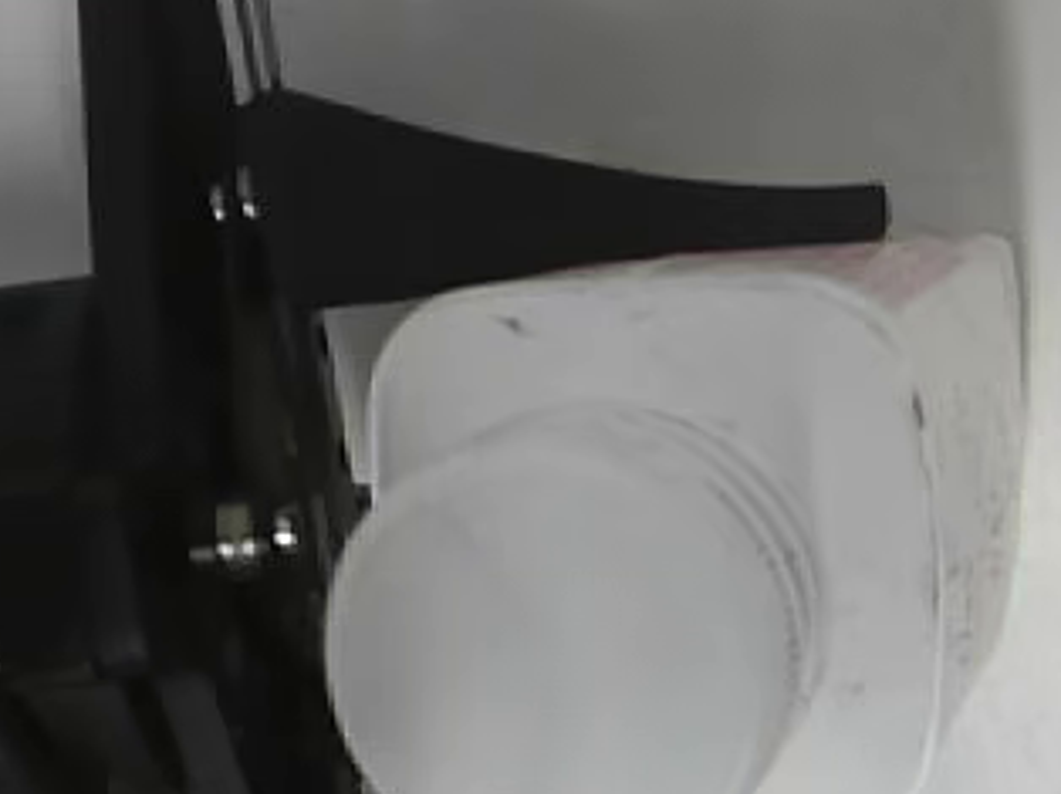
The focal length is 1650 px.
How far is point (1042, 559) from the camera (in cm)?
25.4
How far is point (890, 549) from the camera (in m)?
0.161
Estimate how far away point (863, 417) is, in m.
0.161
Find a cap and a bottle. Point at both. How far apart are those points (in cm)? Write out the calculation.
Cap: at (562, 643), depth ≈ 14.3 cm
Bottle: at (890, 542), depth ≈ 16.1 cm
Gap in the image plane ≈ 3.2 cm
Depth gap = 16.1 - 14.3 = 1.8 cm
Distance = √(gap in the image plane² + depth gap²) = √(3.2² + 1.8²) = 3.7 cm
